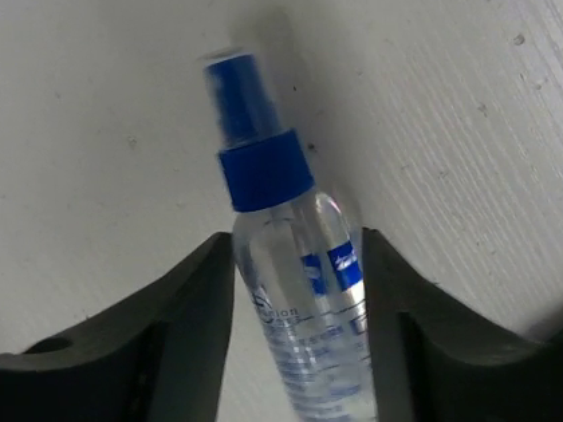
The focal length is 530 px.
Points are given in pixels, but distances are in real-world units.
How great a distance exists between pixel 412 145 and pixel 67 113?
0.353 feet

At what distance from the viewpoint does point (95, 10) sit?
15.6cm

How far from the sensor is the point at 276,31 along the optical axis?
0.145 metres

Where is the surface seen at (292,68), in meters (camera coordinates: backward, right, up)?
(-0.147, 0.003, 0.040)

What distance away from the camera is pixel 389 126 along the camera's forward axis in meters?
0.146

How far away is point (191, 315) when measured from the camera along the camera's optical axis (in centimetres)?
9.6

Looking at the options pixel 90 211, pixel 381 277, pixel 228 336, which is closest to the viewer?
pixel 381 277

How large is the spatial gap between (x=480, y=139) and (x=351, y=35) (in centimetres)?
4.5

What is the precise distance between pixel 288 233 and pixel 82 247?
8.4 cm

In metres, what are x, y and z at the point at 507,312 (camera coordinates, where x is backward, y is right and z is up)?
(-0.156, 0.067, -0.030)

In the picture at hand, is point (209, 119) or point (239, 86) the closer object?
point (239, 86)

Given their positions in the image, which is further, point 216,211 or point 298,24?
point 216,211

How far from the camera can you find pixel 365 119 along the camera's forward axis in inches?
5.78

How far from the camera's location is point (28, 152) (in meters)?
0.178

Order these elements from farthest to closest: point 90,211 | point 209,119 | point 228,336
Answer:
point 90,211 → point 209,119 → point 228,336

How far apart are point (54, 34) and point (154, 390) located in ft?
0.420

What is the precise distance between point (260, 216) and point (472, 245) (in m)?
0.063

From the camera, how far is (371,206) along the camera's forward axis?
6.11 inches

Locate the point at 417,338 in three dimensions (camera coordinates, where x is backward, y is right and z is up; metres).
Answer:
(-0.076, 0.020, -0.018)

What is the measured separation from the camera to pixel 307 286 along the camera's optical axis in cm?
14.2

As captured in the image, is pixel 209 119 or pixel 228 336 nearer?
pixel 228 336

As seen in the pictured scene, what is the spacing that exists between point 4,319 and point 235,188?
4.82 inches

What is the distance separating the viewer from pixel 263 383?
0.187 meters
